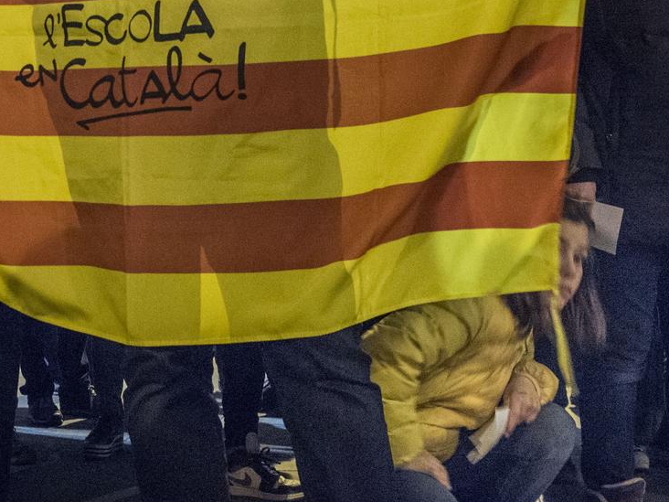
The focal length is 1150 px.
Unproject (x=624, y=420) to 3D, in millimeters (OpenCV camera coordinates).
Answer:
(745, 431, 3229)

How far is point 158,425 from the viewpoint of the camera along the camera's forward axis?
2110 mm

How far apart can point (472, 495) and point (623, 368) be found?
0.64 metres

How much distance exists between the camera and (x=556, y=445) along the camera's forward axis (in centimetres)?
289

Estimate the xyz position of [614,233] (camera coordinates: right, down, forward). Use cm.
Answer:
(69, -5, 303)

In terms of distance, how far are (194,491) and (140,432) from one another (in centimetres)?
14

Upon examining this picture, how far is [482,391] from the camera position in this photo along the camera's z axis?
9.11ft

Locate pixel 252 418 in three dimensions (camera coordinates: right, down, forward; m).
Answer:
(-0.28, 0.55, 3.90)

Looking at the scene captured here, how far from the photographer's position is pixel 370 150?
2113 millimetres

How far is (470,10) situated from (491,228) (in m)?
0.40

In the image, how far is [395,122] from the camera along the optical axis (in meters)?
2.12

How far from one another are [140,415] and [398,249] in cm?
56

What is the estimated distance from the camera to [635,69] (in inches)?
131

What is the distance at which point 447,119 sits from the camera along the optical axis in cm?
213

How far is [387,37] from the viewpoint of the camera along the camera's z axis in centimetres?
211

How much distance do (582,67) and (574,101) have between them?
1200mm

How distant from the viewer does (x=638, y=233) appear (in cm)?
329

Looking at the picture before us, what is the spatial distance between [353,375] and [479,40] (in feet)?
2.13
